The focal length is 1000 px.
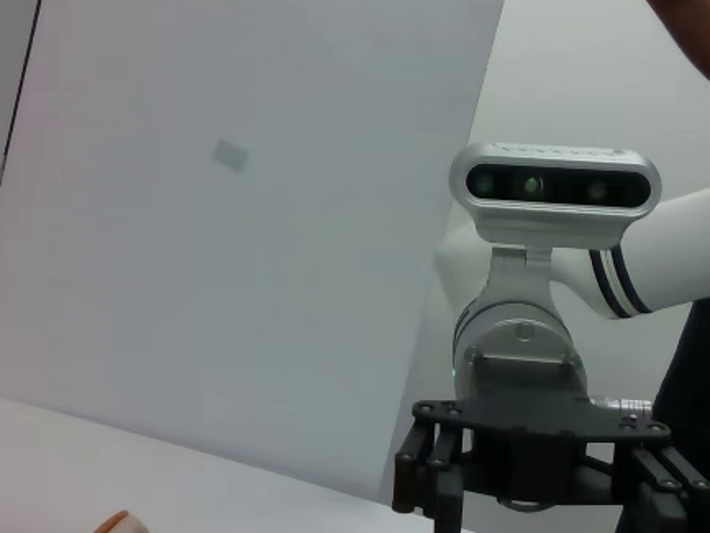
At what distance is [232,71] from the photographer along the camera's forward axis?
2.924 ft

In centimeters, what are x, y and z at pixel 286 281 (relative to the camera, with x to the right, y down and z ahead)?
(-6.2, 1.3, 89.7)

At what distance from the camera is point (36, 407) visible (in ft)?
3.03

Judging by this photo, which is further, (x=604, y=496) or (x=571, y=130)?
(x=571, y=130)

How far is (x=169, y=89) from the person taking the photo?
0.90 m

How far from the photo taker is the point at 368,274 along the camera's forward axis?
2.913 ft

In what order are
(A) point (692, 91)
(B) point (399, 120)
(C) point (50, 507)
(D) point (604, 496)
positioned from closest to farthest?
(D) point (604, 496) → (C) point (50, 507) → (B) point (399, 120) → (A) point (692, 91)

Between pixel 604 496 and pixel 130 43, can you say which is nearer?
pixel 604 496

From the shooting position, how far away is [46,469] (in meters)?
0.77

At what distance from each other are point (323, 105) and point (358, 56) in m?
0.05

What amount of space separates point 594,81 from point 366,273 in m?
1.05

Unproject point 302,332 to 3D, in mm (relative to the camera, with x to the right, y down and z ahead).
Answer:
(-47, 59, 898)

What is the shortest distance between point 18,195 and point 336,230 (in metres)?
0.30

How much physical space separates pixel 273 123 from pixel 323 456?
11.93 inches

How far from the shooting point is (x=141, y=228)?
909 mm

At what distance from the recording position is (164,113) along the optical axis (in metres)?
0.90

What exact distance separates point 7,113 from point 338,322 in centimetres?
35.2

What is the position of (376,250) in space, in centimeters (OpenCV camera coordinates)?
(1.9, -1.5, 88.5)

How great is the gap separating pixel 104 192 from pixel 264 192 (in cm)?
14.9

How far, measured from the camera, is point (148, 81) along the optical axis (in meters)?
0.90

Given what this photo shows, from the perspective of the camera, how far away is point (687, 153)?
5.845ft

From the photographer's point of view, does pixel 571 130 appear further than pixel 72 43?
Yes

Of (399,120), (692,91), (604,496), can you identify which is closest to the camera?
(604,496)
